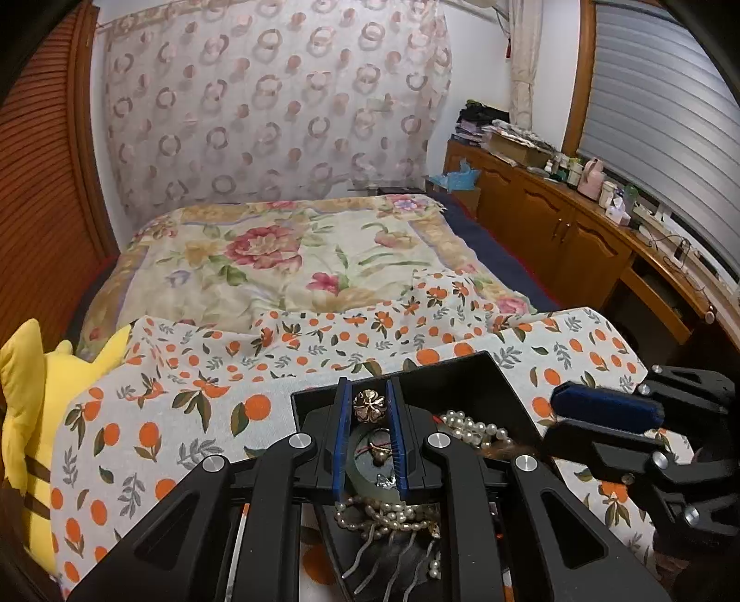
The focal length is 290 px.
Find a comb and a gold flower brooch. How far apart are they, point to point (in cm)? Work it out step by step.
Comb: at (402, 557), depth: about 12.3 cm
Gold flower brooch: at (369, 406), depth: about 12.7 cm
Gap across the image: about 10.4 cm
Depth gap = 12.7 - 12.3 = 0.4 cm
Distance = sqrt(gap across the image^2 + depth gap^2) = sqrt(10.4^2 + 0.4^2) = 10.4 cm
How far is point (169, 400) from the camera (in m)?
0.181
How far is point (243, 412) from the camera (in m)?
0.188
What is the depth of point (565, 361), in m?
0.252
